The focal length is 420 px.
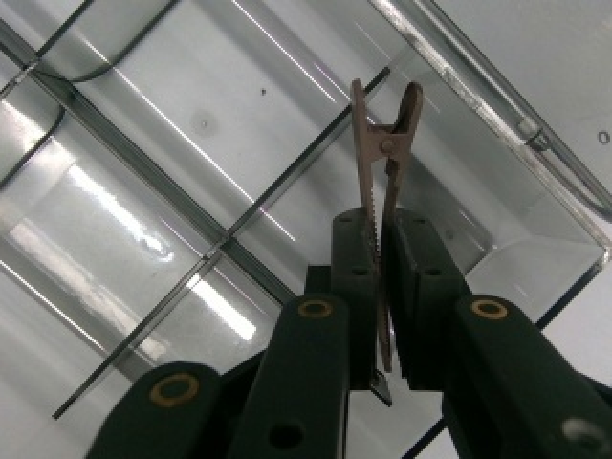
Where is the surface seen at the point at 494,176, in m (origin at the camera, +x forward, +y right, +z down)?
(0.123, 0.058, -0.016)

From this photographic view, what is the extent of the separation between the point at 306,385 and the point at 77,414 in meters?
0.11

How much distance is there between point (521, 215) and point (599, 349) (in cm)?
5.3

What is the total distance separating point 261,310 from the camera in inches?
5.08

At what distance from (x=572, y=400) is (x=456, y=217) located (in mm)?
82

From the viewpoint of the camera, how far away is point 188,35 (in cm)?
12.1

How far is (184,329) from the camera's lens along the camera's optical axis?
130mm

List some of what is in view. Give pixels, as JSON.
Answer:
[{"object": "small copper-coloured alligator clip", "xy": [383, 144]}]

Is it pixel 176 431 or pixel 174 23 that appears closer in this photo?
pixel 176 431

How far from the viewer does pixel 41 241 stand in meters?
0.13

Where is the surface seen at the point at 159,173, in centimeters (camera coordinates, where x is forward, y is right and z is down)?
(12.6, -4.2, -1.6)

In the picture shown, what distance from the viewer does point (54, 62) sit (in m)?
0.11

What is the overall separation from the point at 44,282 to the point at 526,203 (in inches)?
5.83

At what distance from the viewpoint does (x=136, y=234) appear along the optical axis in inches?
5.03

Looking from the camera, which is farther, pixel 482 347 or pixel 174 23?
pixel 174 23

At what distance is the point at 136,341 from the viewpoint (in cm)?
13.1

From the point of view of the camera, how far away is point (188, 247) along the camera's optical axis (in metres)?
0.13

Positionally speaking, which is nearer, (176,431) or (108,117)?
(176,431)
